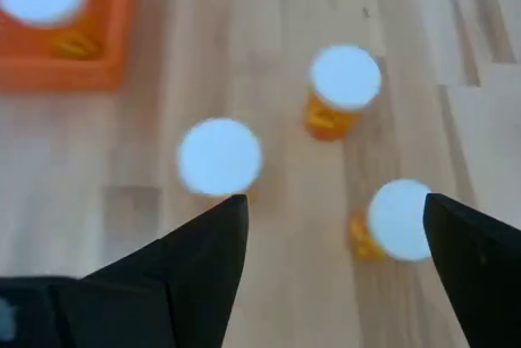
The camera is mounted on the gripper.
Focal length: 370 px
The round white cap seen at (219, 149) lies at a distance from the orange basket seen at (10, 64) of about 13.6 centimetres.
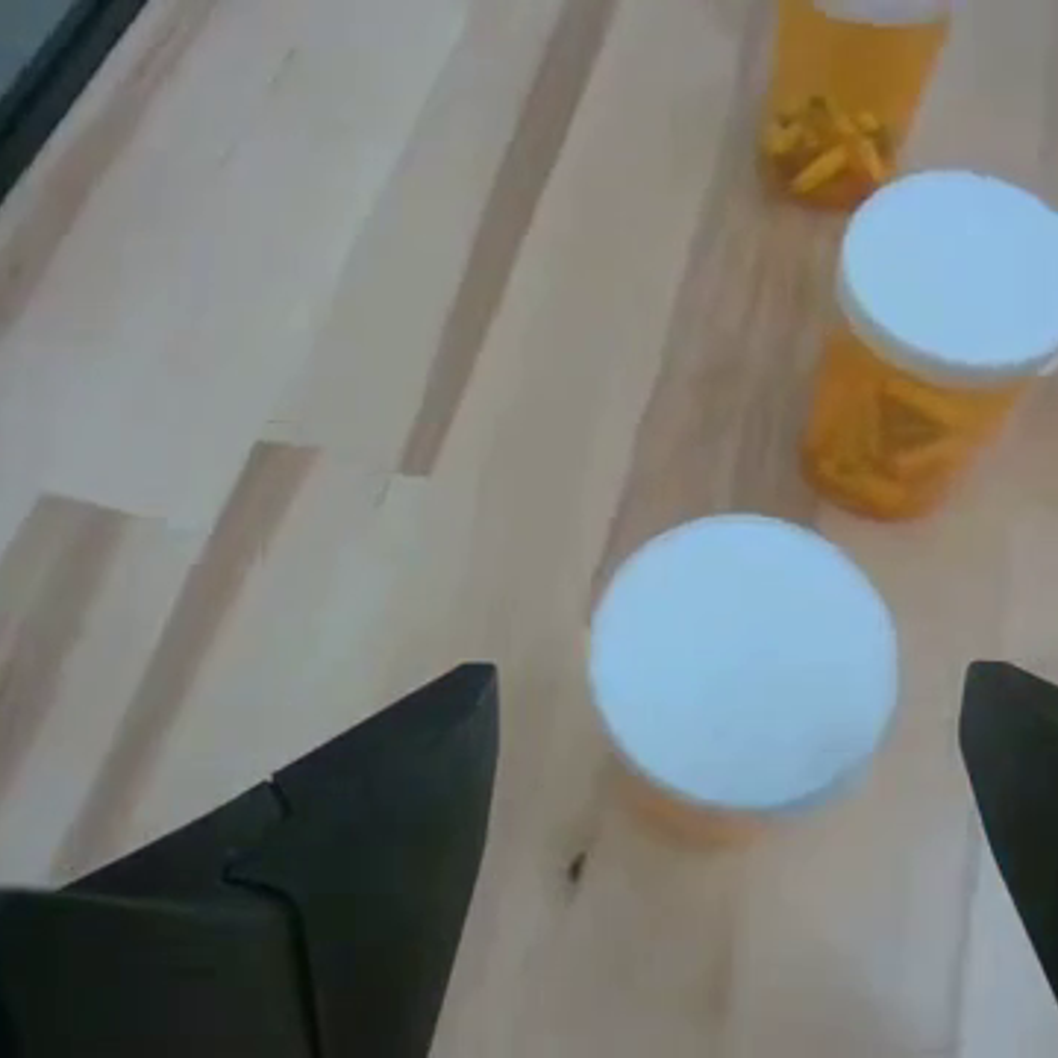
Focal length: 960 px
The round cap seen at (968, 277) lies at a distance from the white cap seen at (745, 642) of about 8.1 centimetres.
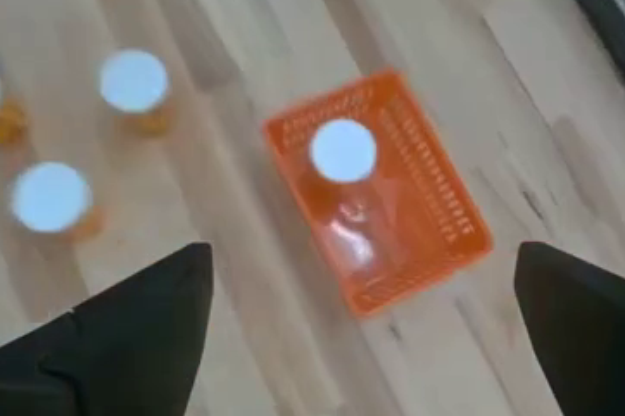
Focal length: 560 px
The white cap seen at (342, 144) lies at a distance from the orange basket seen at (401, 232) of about 9.9 centimetres.
